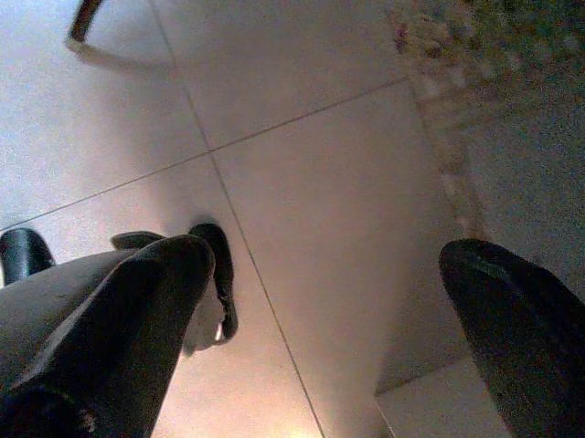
Query: Camera distance of the patterned mat at (494, 54)? Roughly is fine.
Result: About 67 cm from the camera.
Query: What's the distance to the surface at (71, 202) from the camera position? Roughly is fine.
Result: The camera is 60 cm from the surface at (71, 202).
Query: What's the camera's distance to the surface at (194, 130)? Roughly is fine.
Result: I'd say 61 cm.
